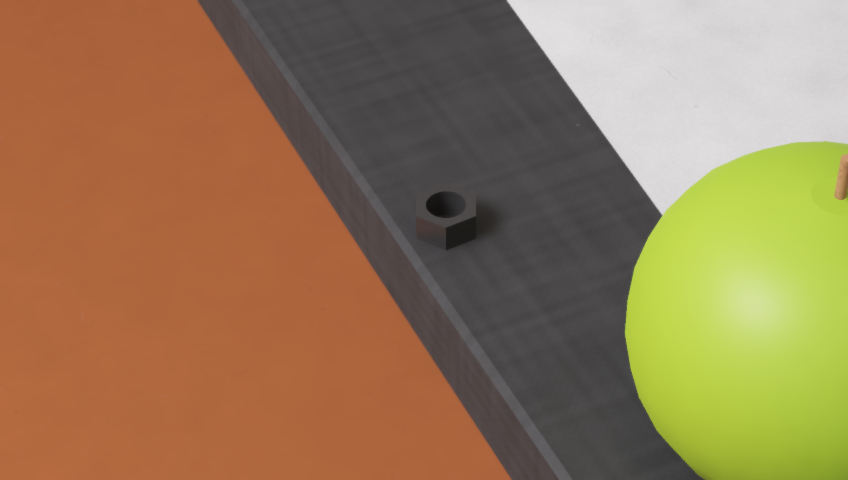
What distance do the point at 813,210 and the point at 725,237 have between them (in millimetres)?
19

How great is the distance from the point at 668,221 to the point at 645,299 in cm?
1.9

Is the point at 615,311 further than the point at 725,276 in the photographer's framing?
Yes

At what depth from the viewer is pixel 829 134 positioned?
0.500 meters

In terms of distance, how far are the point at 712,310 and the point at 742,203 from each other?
0.081 ft

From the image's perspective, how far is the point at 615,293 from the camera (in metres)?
0.454

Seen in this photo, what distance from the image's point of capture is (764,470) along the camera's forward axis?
0.363m

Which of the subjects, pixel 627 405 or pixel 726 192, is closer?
pixel 726 192

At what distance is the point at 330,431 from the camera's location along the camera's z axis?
5.139 feet

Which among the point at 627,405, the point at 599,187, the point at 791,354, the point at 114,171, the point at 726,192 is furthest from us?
the point at 114,171

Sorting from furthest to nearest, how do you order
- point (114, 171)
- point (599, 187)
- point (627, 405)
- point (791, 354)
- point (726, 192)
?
point (114, 171) → point (599, 187) → point (627, 405) → point (726, 192) → point (791, 354)

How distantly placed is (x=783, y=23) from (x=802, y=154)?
17.3 cm

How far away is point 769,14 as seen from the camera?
1.784 feet

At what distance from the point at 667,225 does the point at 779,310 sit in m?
0.039

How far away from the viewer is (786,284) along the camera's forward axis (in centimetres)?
35.2

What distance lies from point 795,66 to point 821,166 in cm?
15.9

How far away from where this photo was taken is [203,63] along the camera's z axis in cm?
197.7

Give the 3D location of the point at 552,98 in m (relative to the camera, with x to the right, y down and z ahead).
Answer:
(0.038, -0.042, 0.516)

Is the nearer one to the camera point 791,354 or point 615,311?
point 791,354

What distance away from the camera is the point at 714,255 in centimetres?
36.2

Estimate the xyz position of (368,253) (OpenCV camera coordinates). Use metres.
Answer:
(-0.016, 0.004, 0.503)

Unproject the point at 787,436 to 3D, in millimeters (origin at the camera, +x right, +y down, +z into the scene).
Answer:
(74, 40, 355)

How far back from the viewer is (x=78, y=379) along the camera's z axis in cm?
162.0
